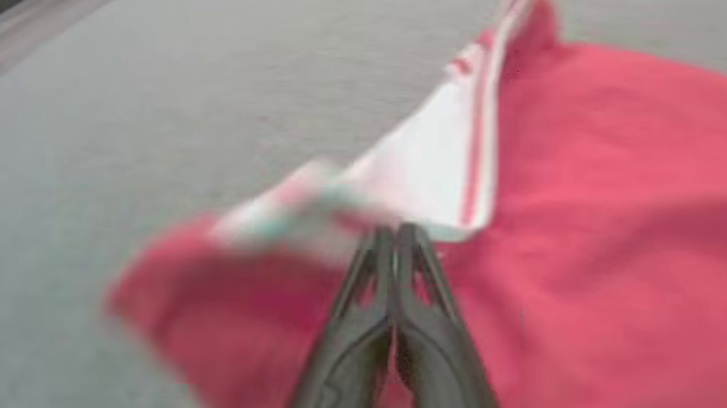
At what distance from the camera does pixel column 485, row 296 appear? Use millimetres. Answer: 128
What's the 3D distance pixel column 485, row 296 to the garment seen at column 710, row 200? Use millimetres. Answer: 56
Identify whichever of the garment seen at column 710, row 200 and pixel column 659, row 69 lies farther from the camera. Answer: pixel column 659, row 69
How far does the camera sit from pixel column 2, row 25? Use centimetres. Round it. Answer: 180
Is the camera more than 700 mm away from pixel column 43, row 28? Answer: yep
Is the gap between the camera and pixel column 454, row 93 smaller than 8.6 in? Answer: yep
